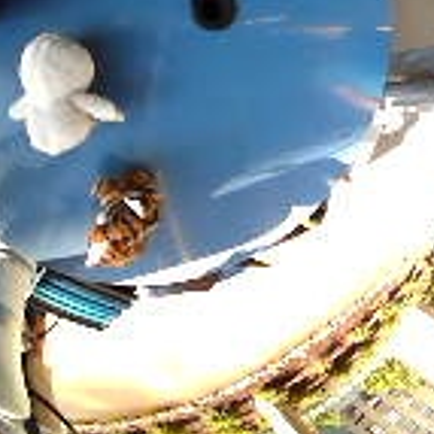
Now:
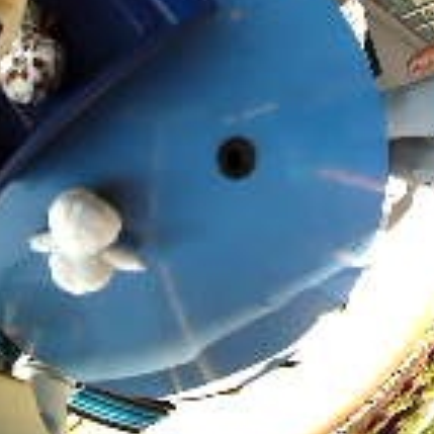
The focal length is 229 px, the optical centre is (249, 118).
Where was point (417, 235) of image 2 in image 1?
[402, 170]
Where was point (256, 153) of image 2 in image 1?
[236, 3]
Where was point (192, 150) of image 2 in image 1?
out of view
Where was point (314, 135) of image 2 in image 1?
[308, 5]
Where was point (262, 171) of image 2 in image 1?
[243, 23]
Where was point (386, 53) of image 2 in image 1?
out of view
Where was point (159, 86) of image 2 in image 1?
out of view
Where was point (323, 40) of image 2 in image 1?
out of view
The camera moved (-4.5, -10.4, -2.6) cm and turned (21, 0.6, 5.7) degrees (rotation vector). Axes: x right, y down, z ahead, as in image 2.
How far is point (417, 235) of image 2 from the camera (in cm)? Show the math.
In image 1: (402, 170)
Lens distortion: too large to triangulate
Depth by eye: about 257.6 cm
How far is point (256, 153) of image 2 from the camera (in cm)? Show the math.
In image 1: (236, 3)
Lens distortion: too large to triangulate
Depth by eye: about 40.7 cm
